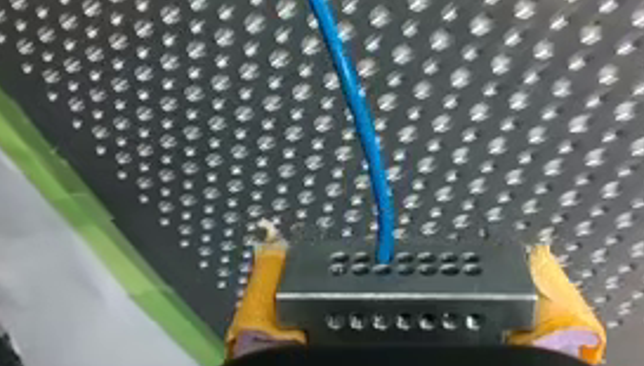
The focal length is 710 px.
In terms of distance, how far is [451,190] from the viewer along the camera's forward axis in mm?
359

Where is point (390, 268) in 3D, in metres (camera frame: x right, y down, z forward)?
(0.011, 0.014, 0.113)

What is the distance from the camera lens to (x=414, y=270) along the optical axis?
112 millimetres

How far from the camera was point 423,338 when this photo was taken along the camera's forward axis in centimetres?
10.9

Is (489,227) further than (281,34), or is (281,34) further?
(489,227)

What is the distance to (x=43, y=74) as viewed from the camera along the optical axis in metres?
0.413

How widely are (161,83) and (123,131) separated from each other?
0.051m

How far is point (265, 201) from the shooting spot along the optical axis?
41.8 cm

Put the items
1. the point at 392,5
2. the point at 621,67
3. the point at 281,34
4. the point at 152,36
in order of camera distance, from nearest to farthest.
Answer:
1. the point at 621,67
2. the point at 392,5
3. the point at 281,34
4. the point at 152,36

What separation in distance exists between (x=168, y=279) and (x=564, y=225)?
0.284m

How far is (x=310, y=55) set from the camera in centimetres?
33.4

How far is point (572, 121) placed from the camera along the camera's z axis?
0.308 meters

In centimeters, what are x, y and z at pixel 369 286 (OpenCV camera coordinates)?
(0.7, 1.6, 10.9)

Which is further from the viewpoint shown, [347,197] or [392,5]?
[347,197]

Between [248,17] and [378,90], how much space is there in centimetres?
6.9

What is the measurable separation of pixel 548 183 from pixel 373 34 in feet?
0.361

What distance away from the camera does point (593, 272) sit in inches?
14.21

